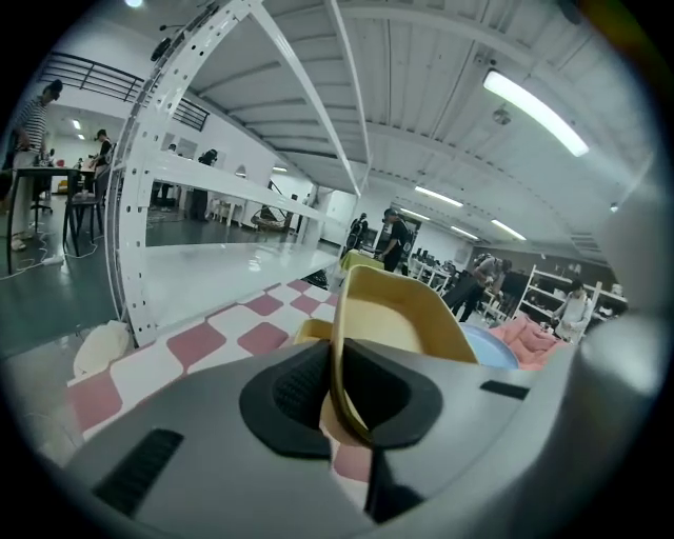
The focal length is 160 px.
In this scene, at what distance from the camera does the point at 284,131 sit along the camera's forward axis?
0.746 metres

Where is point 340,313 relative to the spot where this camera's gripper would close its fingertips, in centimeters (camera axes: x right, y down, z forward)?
(-0.3, -1.6, 0.9)

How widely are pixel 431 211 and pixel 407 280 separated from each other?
18.969ft

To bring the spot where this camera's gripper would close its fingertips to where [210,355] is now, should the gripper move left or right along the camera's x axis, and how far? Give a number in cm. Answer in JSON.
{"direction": "left", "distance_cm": 19.0}

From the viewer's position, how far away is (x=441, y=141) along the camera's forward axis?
1899 mm

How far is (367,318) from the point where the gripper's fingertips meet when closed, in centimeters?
6.5

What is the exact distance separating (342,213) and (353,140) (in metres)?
3.785

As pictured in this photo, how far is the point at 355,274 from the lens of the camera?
174mm

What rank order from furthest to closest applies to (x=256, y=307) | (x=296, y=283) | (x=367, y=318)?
(x=296, y=283) → (x=256, y=307) → (x=367, y=318)

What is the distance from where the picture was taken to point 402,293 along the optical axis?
185mm

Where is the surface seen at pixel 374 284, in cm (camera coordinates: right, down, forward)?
(4.7, 2.4, 18.3)

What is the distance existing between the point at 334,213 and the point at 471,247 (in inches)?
192.71

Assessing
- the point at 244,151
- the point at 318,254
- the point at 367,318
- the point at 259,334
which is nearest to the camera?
the point at 367,318

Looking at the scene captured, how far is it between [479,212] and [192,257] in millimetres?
5695

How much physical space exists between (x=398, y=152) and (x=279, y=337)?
3.785m

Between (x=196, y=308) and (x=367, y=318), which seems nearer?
(x=367, y=318)

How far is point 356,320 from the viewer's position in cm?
16.2

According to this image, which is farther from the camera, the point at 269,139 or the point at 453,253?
the point at 453,253

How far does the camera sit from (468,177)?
2428mm

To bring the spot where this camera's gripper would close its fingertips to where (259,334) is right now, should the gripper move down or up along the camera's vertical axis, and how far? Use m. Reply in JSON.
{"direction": "down", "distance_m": 0.075}

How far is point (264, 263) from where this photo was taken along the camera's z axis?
0.913 meters

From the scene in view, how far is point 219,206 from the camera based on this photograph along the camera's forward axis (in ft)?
10.093

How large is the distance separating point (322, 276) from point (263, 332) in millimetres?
1696

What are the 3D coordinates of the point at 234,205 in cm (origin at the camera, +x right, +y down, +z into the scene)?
(-226.0, -132.0, 310.6)

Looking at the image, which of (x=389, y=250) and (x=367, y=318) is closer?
(x=367, y=318)

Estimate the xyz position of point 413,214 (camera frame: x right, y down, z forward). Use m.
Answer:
(2.636, -1.688, 4.882)

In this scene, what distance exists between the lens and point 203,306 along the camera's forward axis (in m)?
0.374
